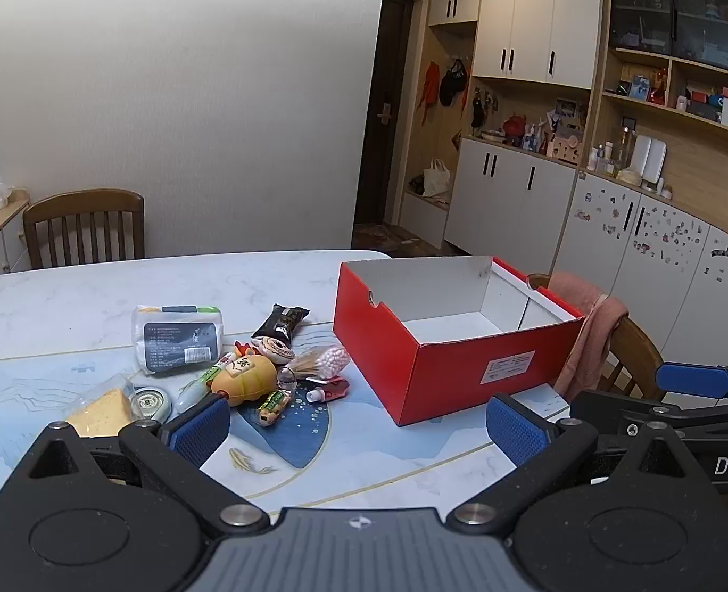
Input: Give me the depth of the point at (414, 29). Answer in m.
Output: About 2.798 meters from the camera.
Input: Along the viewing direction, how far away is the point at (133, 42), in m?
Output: The depth is 0.959 meters.
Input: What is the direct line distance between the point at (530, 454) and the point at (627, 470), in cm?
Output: About 3.9 centimeters, straight-line.
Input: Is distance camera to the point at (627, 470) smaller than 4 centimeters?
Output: No.
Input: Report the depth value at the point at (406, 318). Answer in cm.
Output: Around 62.6 centimeters.
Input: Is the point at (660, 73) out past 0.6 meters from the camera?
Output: Yes.
